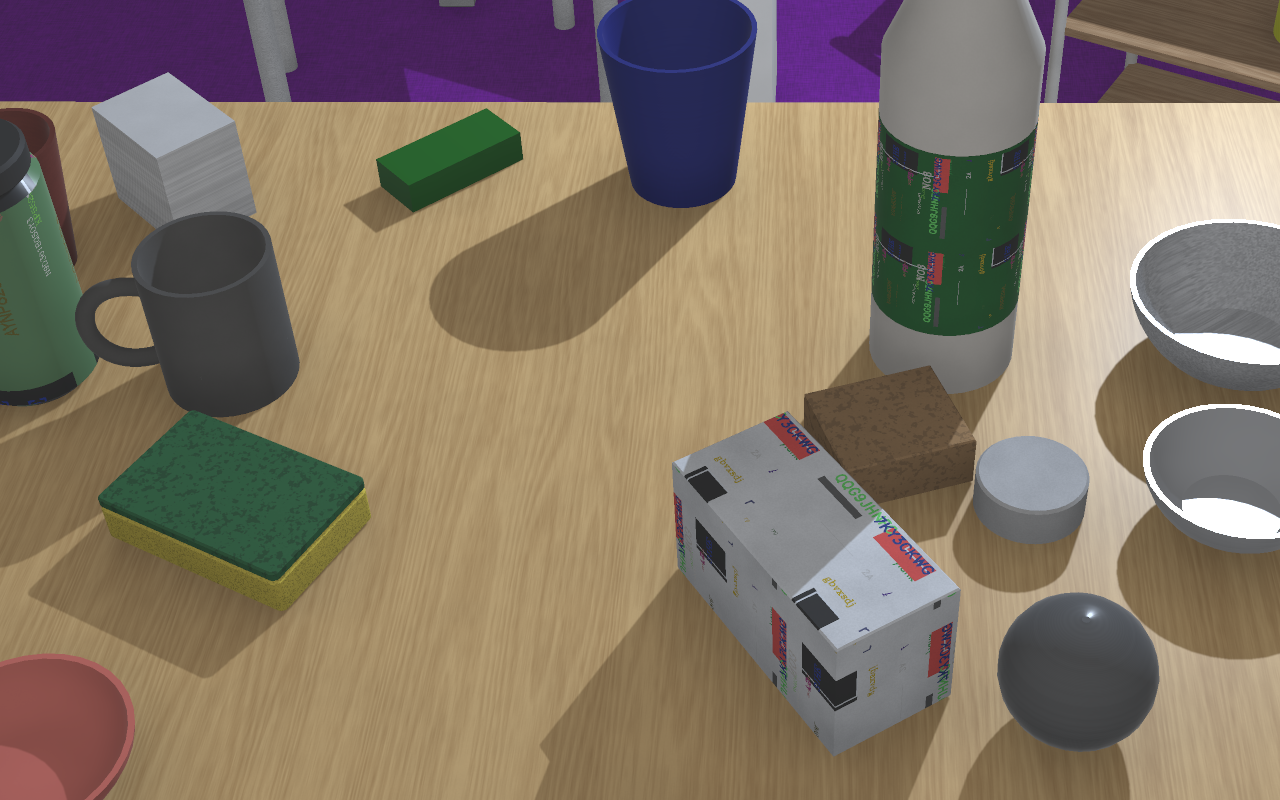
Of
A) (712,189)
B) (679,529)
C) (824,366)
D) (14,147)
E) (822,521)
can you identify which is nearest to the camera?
(822,521)

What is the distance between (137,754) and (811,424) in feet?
1.173

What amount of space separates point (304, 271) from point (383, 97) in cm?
139.1

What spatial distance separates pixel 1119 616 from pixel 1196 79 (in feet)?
5.627

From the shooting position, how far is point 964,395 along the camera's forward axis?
958mm

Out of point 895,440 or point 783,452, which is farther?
point 895,440

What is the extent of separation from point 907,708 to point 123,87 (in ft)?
6.324

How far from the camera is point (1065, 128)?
1131 mm

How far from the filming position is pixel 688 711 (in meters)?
0.816

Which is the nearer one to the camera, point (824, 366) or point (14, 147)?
point (14, 147)

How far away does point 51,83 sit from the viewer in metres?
2.480

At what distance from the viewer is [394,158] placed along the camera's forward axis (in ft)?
3.641

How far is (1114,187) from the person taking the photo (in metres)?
1.084

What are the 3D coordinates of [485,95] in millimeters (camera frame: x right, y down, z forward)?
(-202, -397, 2402)

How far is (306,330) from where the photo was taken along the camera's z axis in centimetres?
102.5

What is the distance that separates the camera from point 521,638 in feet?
2.796

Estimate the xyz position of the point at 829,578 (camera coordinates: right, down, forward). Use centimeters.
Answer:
(8.0, 7.5, 77.4)
